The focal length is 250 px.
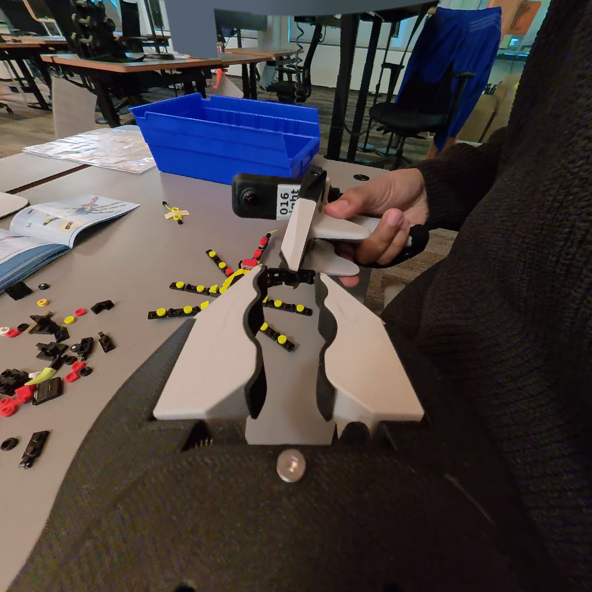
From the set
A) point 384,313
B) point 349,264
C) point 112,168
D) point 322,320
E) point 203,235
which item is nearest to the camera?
point 322,320

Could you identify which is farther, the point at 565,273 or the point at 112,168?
the point at 112,168

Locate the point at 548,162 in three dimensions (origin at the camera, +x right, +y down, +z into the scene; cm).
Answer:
(12.7, -6.7, 12.5)

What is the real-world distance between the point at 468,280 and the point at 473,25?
2507 mm

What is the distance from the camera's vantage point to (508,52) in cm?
385.9

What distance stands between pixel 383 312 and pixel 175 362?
23.6 centimetres

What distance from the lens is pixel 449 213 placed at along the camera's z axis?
0.281 m

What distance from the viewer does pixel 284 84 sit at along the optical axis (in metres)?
3.049

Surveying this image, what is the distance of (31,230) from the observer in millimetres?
328

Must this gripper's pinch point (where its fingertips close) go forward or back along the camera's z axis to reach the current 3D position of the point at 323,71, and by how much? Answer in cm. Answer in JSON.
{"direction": "forward", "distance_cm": 478.7}

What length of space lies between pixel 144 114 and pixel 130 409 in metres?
0.570

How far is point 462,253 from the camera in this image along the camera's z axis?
0.207 meters

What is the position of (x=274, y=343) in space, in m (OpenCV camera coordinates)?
(-0.020, 0.046, 0.238)

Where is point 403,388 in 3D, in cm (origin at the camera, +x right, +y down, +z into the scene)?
(3.0, 2.6, 7.0)

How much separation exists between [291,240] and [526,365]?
14.7 cm

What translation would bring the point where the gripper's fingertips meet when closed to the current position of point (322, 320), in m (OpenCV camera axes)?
(0.011, 0.025, -0.045)

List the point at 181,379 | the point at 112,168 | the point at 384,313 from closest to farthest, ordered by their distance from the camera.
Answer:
1. the point at 181,379
2. the point at 384,313
3. the point at 112,168

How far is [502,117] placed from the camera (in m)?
3.185

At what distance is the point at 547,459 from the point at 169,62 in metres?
2.791

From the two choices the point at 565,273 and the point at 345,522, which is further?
the point at 565,273

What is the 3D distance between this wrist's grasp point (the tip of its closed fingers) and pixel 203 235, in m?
0.254

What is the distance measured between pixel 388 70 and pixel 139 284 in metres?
5.504

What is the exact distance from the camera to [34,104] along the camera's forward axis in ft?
11.176

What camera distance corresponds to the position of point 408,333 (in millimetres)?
222

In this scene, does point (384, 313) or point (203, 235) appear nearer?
point (384, 313)

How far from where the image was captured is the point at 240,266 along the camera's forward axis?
0.954 ft

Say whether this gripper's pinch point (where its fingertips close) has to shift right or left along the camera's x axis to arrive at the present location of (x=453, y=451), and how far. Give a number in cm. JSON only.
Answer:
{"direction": "right", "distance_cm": 3.6}
